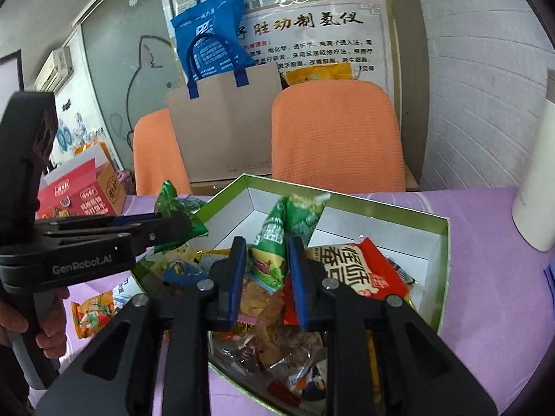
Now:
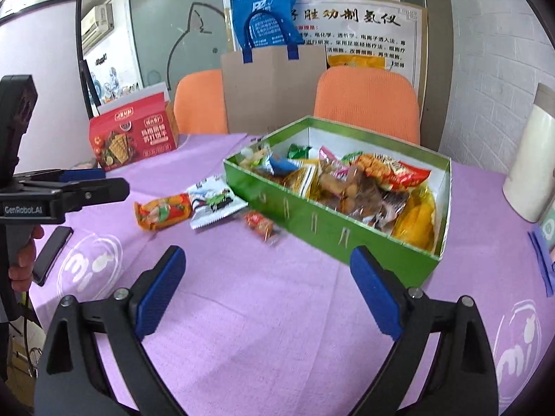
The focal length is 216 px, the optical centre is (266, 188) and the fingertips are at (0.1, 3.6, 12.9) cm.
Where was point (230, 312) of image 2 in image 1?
out of view
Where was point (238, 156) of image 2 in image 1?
[145, 262]
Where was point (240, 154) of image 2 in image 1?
[145, 259]
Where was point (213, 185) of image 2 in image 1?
[132, 290]
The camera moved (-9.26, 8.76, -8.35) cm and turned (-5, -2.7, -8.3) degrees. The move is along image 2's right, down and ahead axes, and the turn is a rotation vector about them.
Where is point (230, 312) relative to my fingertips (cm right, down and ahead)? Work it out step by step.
Match in image 1: out of view, so can't triangulate
Depth by eye ≈ 18.4 cm
Right of the camera ≈ -3.5 cm
Down from the camera ≈ 12.1 cm
Offset = (right, down, depth) − fingertips = (-3.5, 12.1, 18.4) − (0.1, 3.6, 12.9) = (-3.6, 8.5, 5.5) cm
Between the fingers? no
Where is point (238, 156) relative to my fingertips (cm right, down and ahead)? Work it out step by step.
Match in image 1: (145, 262)
Lens distortion: too large to triangulate
Depth by eye ≈ 29.6 cm
Right of the camera = (x − centre x) × depth ÷ focal length = (238 − 266) × 29.6 ÷ 216 = -3.8 cm
Down from the camera = (y − centre y) × depth ÷ focal length = (156 − 188) × 29.6 ÷ 216 = -4.4 cm
Offset = (right, down, depth) − fingertips = (-3.8, -4.4, 29.6) − (0.1, 3.6, 12.9) = (-3.9, -8.0, 16.7) cm
Between the fingers? no
